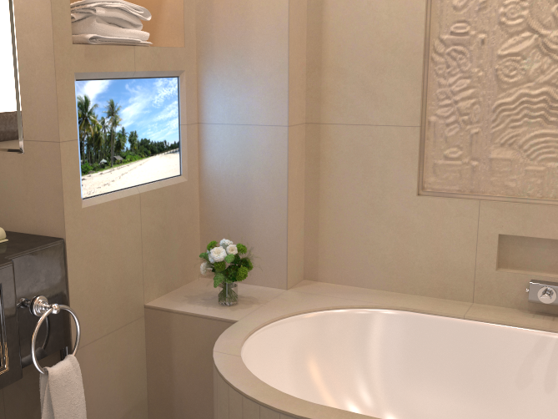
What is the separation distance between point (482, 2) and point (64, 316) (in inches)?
64.7

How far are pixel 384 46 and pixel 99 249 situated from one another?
3.88 ft

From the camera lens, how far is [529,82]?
2.43 m

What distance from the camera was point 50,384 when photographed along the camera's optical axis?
2.01 m

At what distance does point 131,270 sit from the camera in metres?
2.46

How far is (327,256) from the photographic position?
9.19 feet

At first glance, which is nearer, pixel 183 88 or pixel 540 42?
pixel 540 42

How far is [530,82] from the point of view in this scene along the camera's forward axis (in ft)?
7.98

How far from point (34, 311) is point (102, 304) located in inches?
12.7

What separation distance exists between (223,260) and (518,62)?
3.78 feet

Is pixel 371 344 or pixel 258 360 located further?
pixel 371 344

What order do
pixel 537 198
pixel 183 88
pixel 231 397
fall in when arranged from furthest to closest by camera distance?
pixel 183 88 → pixel 537 198 → pixel 231 397

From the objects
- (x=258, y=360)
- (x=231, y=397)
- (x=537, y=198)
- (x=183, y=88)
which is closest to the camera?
(x=231, y=397)

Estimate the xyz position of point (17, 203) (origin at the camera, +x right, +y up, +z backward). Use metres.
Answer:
(-0.80, 0.02, -2.21)

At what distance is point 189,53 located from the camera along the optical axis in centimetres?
268

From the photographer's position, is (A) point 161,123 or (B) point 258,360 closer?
(B) point 258,360

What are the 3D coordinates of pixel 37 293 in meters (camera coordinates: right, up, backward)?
(-0.68, -0.24, -2.05)

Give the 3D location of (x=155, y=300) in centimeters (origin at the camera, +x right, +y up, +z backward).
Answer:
(-44, -32, -260)

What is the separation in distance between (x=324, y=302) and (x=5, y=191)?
3.69ft

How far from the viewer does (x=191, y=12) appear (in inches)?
105

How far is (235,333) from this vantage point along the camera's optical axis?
2278mm

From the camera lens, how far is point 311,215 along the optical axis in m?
2.80

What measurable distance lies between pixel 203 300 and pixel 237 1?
3.47 ft
